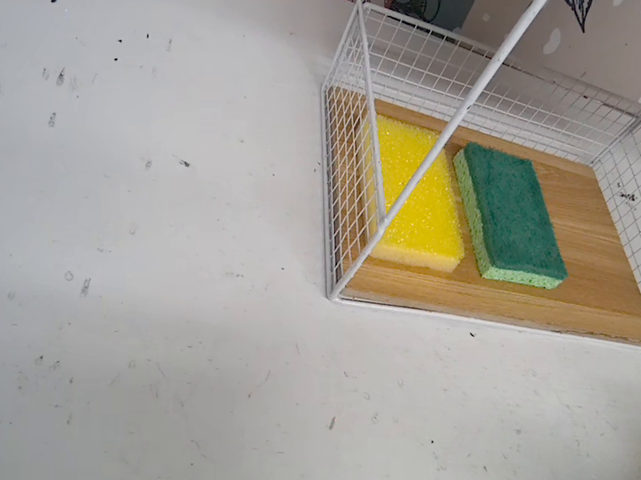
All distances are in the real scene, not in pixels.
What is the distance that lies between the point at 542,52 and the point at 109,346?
1.928 ft

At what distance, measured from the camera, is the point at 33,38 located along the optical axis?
0.381 m

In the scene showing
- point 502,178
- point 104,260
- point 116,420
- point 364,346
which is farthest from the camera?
point 502,178

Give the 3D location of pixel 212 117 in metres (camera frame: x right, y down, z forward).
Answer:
(-0.080, -0.083, 0.398)

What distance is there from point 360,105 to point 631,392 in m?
0.306

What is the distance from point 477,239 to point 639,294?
0.573 ft

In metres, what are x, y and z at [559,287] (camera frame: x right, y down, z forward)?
(0.196, 0.037, 0.409)

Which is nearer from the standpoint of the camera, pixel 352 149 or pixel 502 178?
pixel 352 149

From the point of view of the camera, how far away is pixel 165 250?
1.058ft

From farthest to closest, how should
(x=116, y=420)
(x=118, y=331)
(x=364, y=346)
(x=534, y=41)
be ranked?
(x=534, y=41), (x=364, y=346), (x=118, y=331), (x=116, y=420)

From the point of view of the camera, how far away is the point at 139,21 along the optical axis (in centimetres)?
42.8

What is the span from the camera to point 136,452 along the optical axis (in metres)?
0.253

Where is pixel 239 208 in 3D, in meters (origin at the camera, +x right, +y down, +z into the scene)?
(-0.055, -0.018, 0.360)

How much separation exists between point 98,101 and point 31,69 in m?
0.046

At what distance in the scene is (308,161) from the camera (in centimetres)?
40.8

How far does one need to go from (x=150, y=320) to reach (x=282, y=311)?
8.0cm

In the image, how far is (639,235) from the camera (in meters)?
0.516

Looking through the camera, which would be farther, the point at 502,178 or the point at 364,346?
the point at 502,178

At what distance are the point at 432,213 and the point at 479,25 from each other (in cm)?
33.7

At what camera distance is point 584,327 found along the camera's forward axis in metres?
0.393

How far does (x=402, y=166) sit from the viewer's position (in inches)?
15.32

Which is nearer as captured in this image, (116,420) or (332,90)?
(116,420)

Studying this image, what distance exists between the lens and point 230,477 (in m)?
0.260
